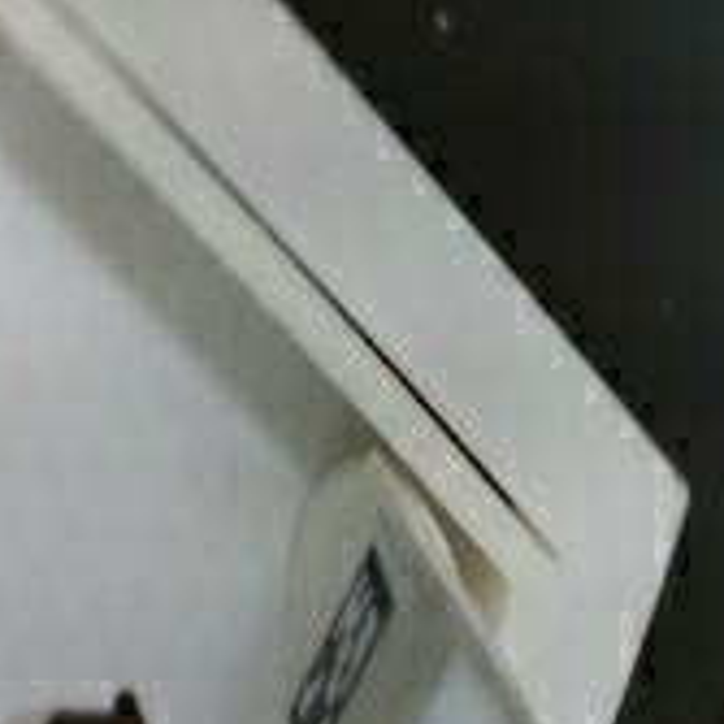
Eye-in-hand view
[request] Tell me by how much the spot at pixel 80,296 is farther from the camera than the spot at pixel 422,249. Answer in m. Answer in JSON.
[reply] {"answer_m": 0.021}
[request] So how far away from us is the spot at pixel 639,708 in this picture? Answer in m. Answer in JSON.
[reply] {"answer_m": 0.165}
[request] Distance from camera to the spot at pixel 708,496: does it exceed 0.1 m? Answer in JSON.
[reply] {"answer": true}
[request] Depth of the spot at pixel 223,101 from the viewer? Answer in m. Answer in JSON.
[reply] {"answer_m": 0.119}
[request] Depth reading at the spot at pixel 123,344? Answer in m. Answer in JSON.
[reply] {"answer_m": 0.146}
